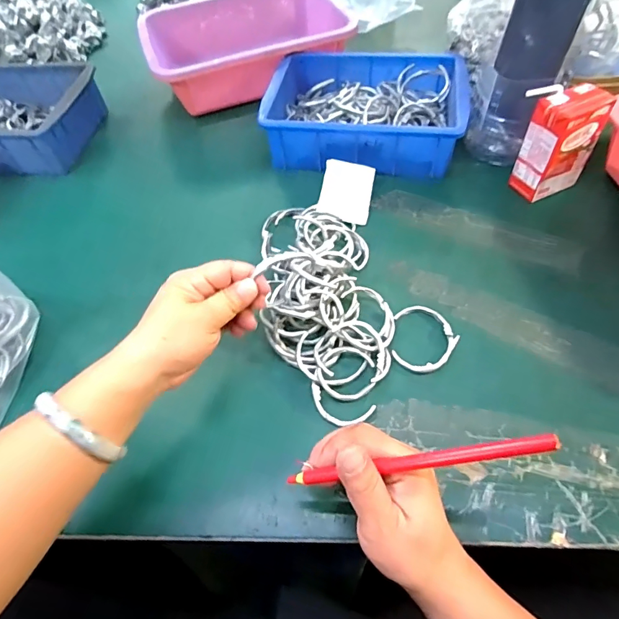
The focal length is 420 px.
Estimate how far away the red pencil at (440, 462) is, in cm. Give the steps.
Opposite edges: (286, 481), (559, 441)
Actual size across the view ≈ 16.6 cm
Size in pixels = √((559 − 286)² + (481 − 441)²) = 276 px
Depth = focal length × actual size ÷ size in pixels = 420 × 16.6 ÷ 276 = 25.3 cm
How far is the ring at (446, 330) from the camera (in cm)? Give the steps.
Opposite edges: (391, 350), (454, 349)
Actual size across the view ≈ 5.8 cm
Size in pixels = √((454 − 391)² + (350 − 349)²) = 63 px
Depth = focal length × actual size ÷ size in pixels = 420 × 5.8 ÷ 63 = 38.7 cm
